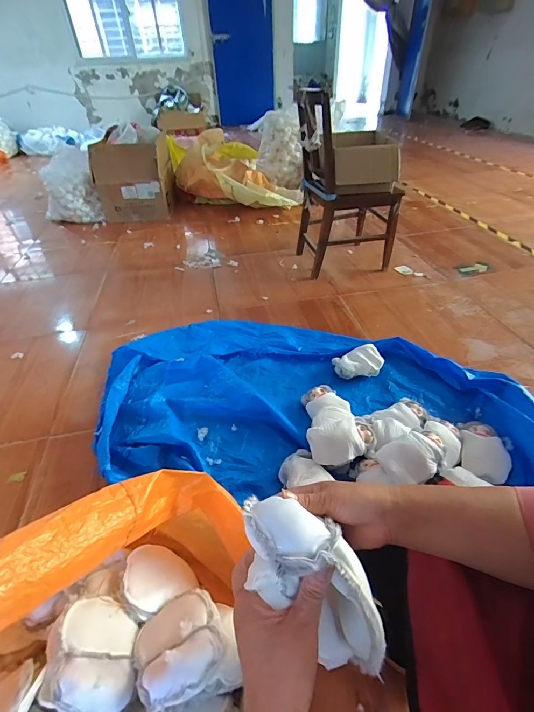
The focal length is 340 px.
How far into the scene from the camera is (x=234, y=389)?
1.15m

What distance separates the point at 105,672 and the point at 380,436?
0.76m

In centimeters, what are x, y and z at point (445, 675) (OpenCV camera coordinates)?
(19.8, 35.3, 37.6)

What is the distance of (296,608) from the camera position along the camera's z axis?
0.927ft

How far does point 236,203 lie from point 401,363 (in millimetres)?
1778

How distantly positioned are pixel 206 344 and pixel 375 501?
1064 millimetres

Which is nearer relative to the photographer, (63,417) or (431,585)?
(431,585)

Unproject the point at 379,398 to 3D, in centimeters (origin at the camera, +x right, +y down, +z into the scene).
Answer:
(38.2, 14.5, 115.4)

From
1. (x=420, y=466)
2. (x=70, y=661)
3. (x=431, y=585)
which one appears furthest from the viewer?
(x=420, y=466)

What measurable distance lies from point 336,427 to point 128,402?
2.311ft

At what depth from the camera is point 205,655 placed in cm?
52.7

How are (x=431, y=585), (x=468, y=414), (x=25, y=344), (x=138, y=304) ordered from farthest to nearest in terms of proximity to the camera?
1. (x=138, y=304)
2. (x=25, y=344)
3. (x=468, y=414)
4. (x=431, y=585)

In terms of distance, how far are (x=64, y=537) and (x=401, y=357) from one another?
1136 mm

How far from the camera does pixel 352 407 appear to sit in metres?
1.12

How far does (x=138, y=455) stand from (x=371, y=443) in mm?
657

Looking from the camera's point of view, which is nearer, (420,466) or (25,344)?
(420,466)

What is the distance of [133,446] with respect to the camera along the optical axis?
0.99 meters

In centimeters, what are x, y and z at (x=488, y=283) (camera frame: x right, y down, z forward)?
(109.8, -36.2, 168.7)

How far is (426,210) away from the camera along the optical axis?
7.982ft

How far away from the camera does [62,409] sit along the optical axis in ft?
3.85

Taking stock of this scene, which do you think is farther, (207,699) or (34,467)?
(34,467)

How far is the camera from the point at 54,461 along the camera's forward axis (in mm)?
1014

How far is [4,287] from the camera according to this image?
174.3 cm
